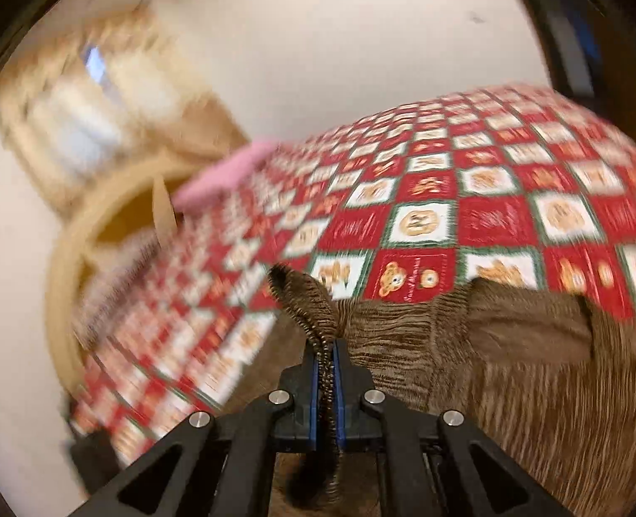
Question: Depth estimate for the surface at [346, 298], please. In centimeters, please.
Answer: 26.9 centimeters.

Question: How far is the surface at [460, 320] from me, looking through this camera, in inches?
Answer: 7.0 inches.

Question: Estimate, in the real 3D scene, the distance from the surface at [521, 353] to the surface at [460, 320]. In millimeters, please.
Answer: 59 millimeters.

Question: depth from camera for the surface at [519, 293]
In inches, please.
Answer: 6.6 inches.

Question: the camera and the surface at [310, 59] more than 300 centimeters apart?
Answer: No.

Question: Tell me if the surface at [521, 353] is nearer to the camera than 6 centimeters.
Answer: No.

